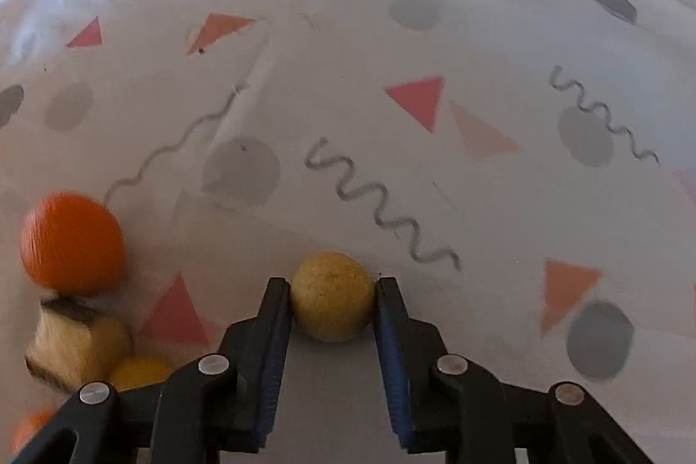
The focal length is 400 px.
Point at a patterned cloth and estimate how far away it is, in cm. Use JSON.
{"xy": [532, 55], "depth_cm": 16.3}
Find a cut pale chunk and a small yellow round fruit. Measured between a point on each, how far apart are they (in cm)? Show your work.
Cut pale chunk: pixel (65, 343), depth ≈ 9.1 cm
Small yellow round fruit: pixel (332, 307), depth ≈ 10.4 cm
Gap across the image ≈ 8.0 cm
Depth gap = 10.4 − 9.1 = 1.3 cm
Total distance = √(gap across the image² + depth gap²) = √(8.0² + 1.3²) = 8.1 cm
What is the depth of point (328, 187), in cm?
14.1
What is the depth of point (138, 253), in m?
0.13
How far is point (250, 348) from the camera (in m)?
0.08
